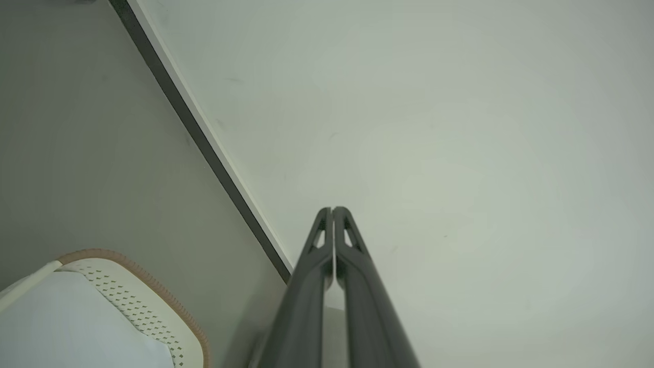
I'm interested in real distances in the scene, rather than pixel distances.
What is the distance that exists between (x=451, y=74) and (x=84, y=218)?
75.3cm

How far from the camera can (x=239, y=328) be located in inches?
26.94

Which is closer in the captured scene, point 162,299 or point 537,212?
point 162,299

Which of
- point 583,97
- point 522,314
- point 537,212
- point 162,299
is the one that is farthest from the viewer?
point 522,314

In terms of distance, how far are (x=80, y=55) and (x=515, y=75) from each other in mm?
874

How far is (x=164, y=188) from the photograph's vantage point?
568 millimetres

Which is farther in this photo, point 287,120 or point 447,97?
point 287,120

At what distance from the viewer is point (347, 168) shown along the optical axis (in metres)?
0.67

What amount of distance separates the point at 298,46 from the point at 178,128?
0.38 m

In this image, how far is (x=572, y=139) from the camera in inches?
21.91

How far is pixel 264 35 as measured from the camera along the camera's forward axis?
53.1 centimetres

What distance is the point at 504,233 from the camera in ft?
2.35

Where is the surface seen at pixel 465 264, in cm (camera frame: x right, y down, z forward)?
(44.4, 22.4, 79.6)

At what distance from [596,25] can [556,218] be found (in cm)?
46.8

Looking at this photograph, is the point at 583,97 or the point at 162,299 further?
the point at 583,97

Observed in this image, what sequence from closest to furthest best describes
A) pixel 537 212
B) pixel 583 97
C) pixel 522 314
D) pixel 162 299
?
pixel 162 299 < pixel 583 97 < pixel 537 212 < pixel 522 314

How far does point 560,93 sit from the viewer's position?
514 millimetres

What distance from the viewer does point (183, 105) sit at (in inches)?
24.67

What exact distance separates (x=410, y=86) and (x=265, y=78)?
33.1cm

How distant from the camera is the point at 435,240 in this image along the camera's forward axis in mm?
763

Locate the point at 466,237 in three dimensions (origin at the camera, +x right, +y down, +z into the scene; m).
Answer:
(0.417, 0.127, 0.742)

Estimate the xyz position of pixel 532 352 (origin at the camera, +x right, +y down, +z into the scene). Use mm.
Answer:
(849, 652, 983)

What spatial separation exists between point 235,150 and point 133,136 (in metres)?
0.23
